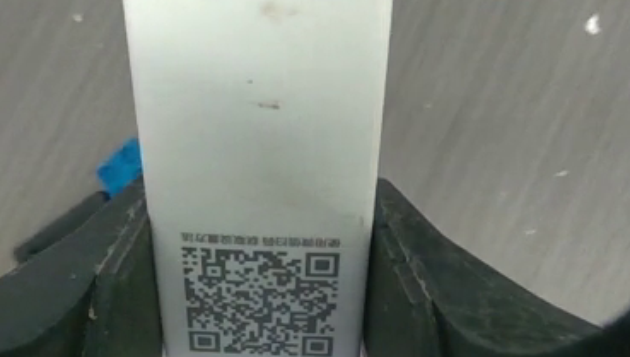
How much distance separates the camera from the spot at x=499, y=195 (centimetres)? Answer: The camera is 39.9 centimetres from the spot at x=499, y=195.
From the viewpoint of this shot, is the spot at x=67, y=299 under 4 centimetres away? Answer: no
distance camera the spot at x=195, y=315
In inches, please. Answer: The camera is 5.0 inches from the spot at x=195, y=315.
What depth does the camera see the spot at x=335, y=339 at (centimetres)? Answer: I'd say 12.8 centimetres.
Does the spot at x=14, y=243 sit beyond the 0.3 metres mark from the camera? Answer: yes
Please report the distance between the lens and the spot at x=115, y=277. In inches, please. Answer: Depth: 3.9 inches.
